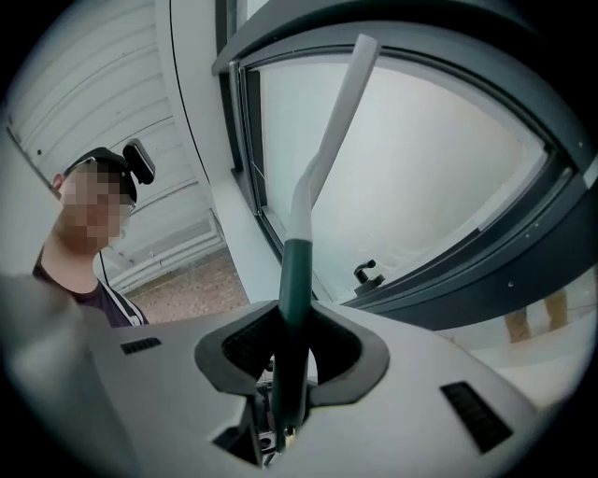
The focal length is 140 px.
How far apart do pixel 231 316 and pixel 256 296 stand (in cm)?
74.5

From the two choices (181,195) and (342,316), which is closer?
(342,316)

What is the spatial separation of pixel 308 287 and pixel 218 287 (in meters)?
2.005

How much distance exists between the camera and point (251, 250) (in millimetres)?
878

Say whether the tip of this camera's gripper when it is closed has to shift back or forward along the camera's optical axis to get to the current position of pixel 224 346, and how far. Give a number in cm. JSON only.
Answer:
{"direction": "back", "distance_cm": 5.7}

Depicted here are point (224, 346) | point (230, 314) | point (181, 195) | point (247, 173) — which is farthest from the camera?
point (181, 195)

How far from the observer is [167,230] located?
143.4cm

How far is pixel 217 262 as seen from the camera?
73.28 inches

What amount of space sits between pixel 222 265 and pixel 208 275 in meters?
0.246

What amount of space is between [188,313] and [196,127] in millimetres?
2087

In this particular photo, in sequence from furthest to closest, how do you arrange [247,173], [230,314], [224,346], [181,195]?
[181,195]
[247,173]
[230,314]
[224,346]

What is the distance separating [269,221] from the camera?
0.888 metres

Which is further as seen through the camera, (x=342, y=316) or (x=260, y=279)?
(x=260, y=279)

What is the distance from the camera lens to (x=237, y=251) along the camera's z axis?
0.871 m

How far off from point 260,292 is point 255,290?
0.095 feet

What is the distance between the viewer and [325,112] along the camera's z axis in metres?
0.270

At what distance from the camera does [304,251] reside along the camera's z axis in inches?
4.18

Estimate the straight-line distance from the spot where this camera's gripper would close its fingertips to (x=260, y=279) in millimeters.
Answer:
734

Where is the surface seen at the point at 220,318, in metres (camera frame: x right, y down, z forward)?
(-0.042, 0.046, 0.065)

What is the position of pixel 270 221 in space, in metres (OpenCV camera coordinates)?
(-0.168, -0.084, 0.885)

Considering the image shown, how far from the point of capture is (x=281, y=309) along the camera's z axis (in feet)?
0.318

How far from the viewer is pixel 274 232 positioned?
875 millimetres

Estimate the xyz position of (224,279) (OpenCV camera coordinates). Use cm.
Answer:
(-97.3, 60.4, 173.7)

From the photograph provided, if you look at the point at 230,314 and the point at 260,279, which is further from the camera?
the point at 260,279

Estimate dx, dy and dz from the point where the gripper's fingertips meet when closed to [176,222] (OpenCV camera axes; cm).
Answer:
(-150.8, -20.7, 134.5)

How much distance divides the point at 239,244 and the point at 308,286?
0.890 m

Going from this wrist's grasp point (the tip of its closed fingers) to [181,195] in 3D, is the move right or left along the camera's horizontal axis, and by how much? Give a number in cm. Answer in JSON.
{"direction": "left", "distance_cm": 127.3}
